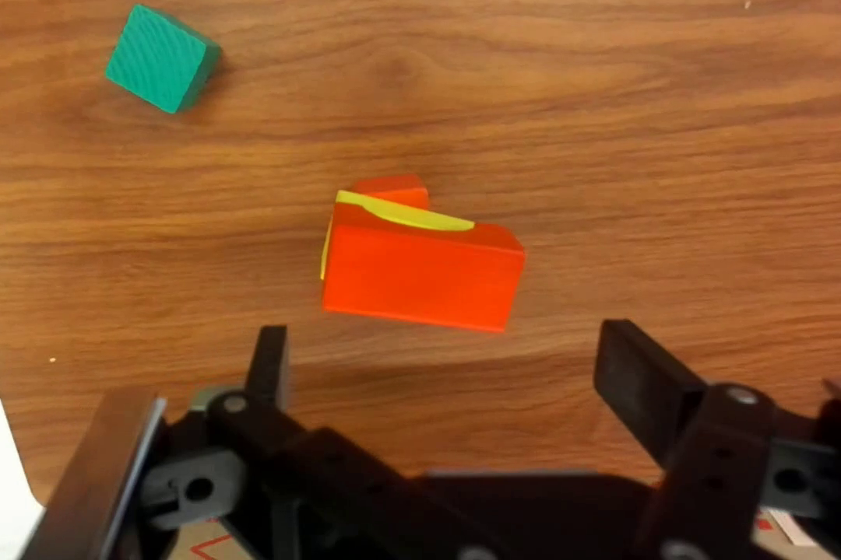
Taking its longest dimension, the orange block at x=420, y=274 measures about 2.3 inches.
By my estimate, the orange block at x=420, y=274 is 6.8 inches from the camera.
To fit around the orange block at x=420, y=274, the fingers should spread 1.1 inches.
